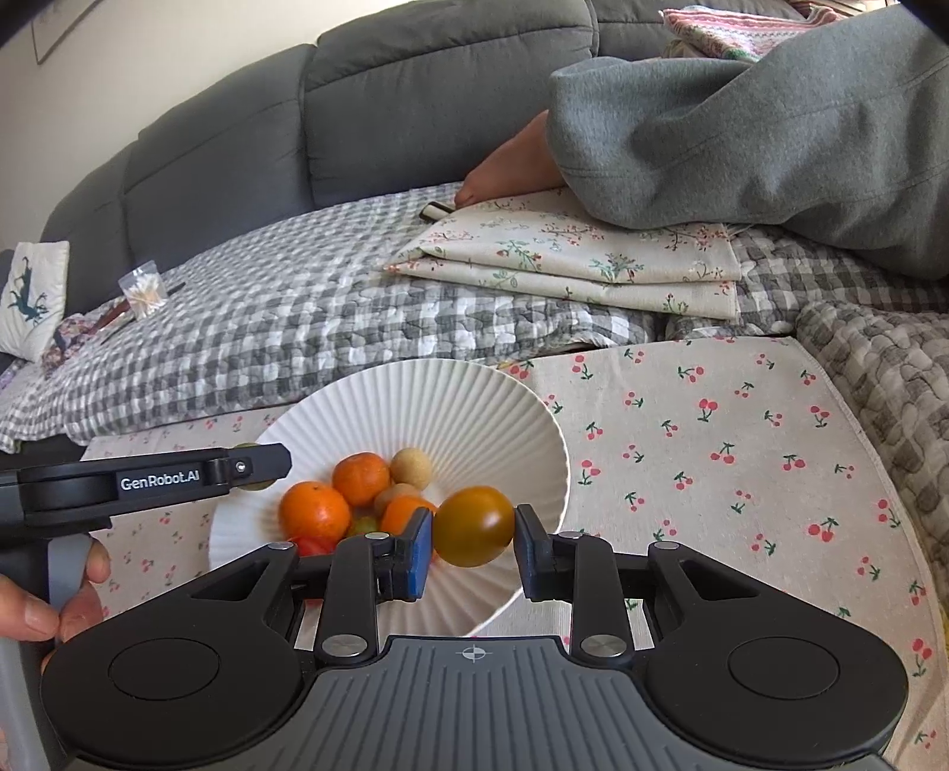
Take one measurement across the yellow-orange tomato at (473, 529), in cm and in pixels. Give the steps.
Real size ≈ 2.6 cm
Opposite edges: (473, 487), (473, 566)
Size in the image = 566 - 487 = 79 px
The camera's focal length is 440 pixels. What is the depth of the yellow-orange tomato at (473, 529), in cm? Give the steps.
Distance from the camera = focal length · real size / size in the image = 440 · 2.6 / 79 = 14.5 cm
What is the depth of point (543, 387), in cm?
30.3
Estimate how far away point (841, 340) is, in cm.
23.4
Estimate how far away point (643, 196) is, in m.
0.351
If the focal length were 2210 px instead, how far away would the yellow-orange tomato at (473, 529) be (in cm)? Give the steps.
Distance from the camera = focal length · real size / size in the image = 2210 · 2.6 / 79 = 72.7 cm
